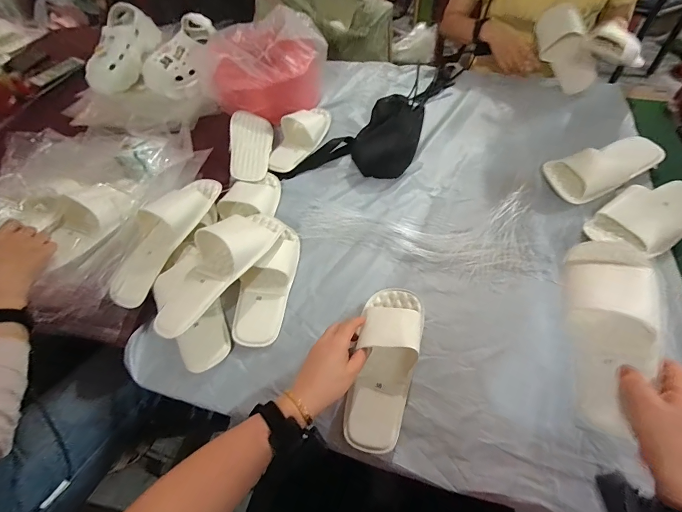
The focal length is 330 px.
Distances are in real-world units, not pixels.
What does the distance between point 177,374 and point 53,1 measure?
7.454 feet

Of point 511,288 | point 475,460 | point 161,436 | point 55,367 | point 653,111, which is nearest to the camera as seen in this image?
point 475,460

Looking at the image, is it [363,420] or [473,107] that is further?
[473,107]

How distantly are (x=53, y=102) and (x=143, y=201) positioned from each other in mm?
589

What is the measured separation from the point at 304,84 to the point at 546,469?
87.8cm

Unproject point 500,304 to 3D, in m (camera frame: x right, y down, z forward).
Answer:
(0.267, 0.081, 0.541)

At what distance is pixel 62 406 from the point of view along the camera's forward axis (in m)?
0.586

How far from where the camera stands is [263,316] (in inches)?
22.60

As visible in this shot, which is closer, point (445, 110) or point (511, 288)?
point (511, 288)

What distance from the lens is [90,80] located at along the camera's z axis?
888 mm

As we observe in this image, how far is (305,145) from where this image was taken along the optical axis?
0.787 meters

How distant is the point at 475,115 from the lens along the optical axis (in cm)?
78.5

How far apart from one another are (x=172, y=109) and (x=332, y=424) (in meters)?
0.840

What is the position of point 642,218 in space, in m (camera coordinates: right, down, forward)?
(0.533, -0.066, 0.556)

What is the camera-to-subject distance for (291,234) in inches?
25.47

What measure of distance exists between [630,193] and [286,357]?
0.682m

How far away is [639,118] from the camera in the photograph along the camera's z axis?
73.2cm

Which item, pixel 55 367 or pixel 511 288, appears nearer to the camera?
pixel 511 288

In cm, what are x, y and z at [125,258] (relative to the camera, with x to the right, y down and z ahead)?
(-39.5, 0.4, 62.7)

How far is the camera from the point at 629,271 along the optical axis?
1.251 feet

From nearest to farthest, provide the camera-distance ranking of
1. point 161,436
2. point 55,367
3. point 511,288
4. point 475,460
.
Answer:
point 475,460 < point 511,288 < point 55,367 < point 161,436

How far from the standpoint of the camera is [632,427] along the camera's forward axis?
13.82 inches

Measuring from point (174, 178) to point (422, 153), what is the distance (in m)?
0.550
